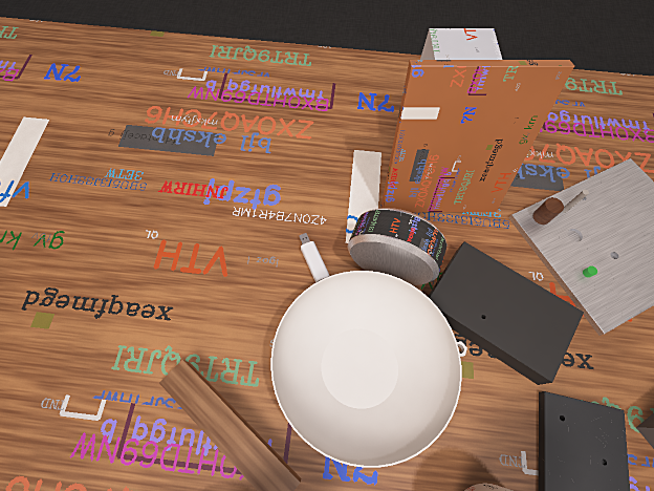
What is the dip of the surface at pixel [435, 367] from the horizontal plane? 47 degrees
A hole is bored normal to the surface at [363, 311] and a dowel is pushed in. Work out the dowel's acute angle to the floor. 55 degrees
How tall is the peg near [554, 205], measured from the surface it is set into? 25 millimeters
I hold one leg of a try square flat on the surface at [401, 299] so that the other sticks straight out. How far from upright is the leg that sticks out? 55 degrees
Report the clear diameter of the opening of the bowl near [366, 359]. 149 millimeters
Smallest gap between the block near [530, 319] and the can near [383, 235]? 8 millimeters
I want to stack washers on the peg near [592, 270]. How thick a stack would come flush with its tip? 8 millimeters
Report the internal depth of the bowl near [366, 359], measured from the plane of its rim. 47 millimeters
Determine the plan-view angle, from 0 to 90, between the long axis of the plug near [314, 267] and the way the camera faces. 28 degrees
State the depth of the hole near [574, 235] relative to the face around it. 4 millimeters
